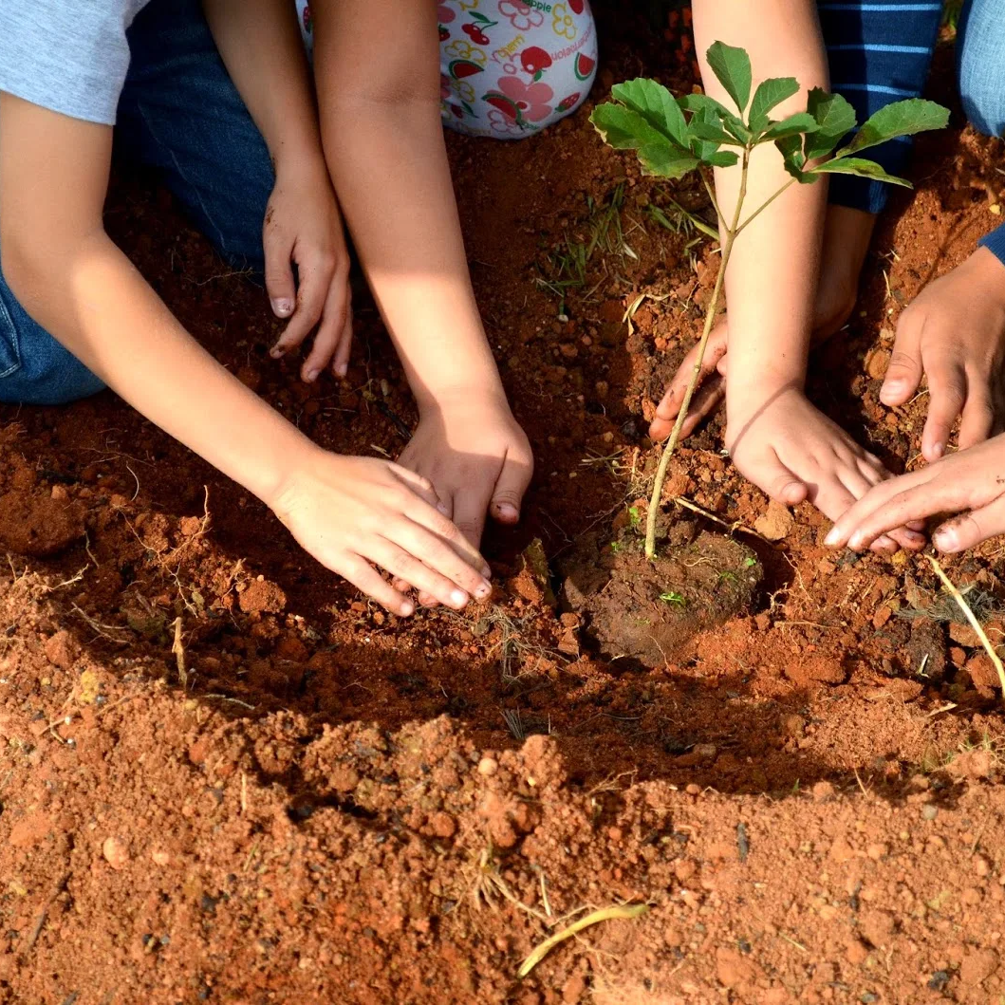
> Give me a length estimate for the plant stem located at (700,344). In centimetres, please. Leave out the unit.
27.4
